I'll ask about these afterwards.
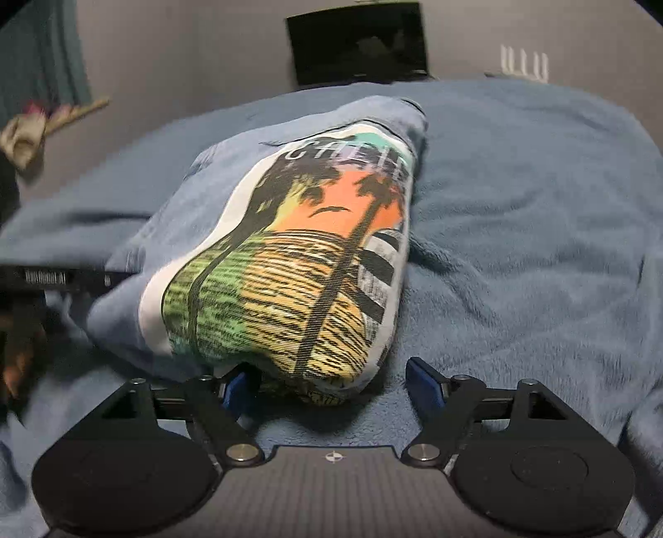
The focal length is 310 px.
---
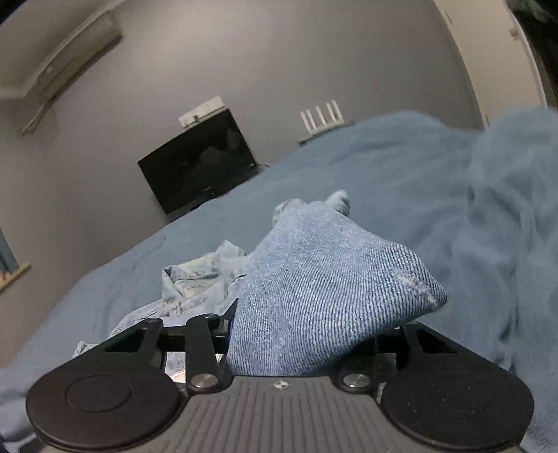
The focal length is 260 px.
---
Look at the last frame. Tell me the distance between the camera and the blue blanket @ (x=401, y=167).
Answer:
48.8 centimetres
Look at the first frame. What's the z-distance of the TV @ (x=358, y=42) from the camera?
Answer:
129.4 centimetres
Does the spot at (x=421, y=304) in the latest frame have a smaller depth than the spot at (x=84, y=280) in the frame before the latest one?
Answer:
yep
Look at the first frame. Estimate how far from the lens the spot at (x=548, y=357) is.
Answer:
14.3 centimetres
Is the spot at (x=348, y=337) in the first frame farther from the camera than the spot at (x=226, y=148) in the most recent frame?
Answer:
nope
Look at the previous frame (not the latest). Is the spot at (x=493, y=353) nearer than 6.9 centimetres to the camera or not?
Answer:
nope
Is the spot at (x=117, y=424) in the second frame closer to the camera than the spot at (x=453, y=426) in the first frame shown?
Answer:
yep
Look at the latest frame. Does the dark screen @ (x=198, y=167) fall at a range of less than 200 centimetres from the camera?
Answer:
yep
